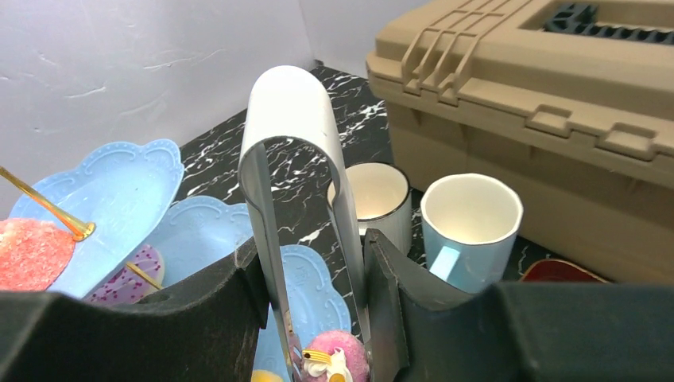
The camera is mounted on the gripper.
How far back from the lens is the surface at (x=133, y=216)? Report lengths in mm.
212 mm.
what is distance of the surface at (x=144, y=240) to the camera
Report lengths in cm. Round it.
18 cm.
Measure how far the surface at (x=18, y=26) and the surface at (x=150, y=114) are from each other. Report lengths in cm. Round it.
21 cm.
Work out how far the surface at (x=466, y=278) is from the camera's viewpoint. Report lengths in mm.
304 mm.
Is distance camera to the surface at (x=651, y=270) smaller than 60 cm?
Yes.
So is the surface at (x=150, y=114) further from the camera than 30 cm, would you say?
Yes.
